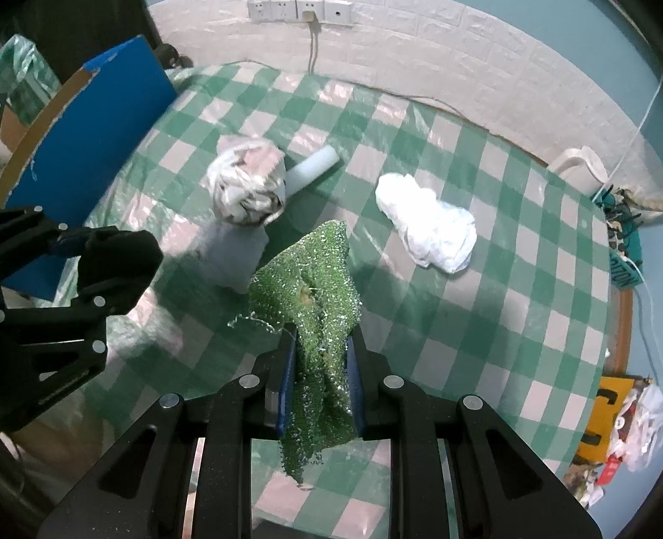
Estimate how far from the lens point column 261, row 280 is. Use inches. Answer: 4.8 inches
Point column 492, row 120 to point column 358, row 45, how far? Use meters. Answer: 0.467 meters
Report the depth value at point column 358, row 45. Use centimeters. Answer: 56.3 centimeters
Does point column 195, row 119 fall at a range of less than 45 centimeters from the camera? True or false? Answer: true
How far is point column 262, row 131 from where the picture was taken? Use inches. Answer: 9.2 inches
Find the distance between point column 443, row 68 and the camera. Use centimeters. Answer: 53.3 centimeters
